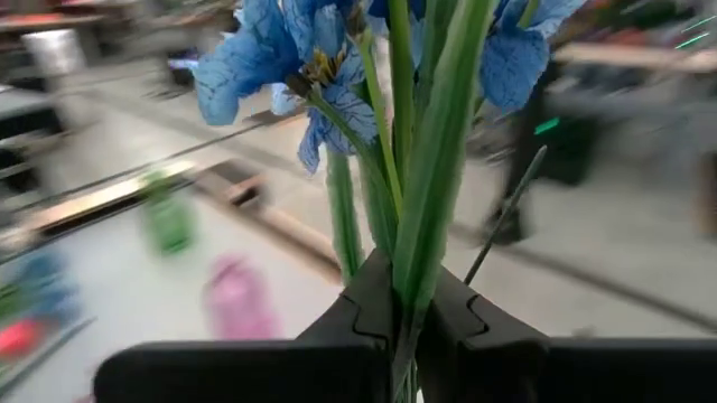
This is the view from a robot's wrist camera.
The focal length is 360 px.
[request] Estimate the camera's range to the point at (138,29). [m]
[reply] Around 3.69 m.
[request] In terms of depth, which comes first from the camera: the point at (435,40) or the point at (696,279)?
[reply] The point at (435,40).
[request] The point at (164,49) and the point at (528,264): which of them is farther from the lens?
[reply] The point at (164,49).
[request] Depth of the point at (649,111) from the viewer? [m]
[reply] Around 2.46 m.
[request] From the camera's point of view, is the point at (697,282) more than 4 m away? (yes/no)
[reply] No.
